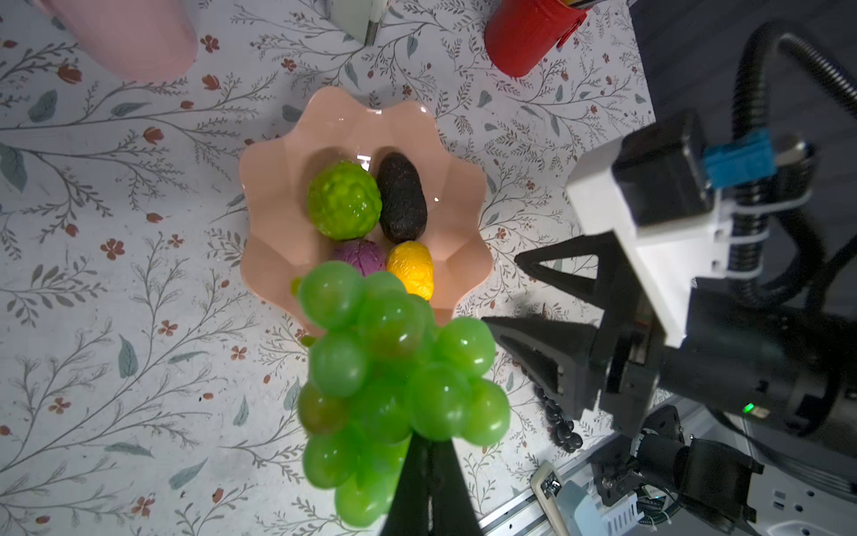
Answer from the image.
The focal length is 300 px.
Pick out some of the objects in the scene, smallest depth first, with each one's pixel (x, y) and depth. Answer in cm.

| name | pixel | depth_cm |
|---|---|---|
| green round fruit | [331, 295] | 9.1 |
| pink container | [139, 40] | 24.9 |
| green round fruit | [344, 202] | 27.0 |
| purple fruit | [365, 255] | 28.3 |
| pink scalloped bowl | [283, 245] | 28.7 |
| yellow fruit | [411, 262] | 30.1 |
| red cup | [520, 33] | 39.4 |

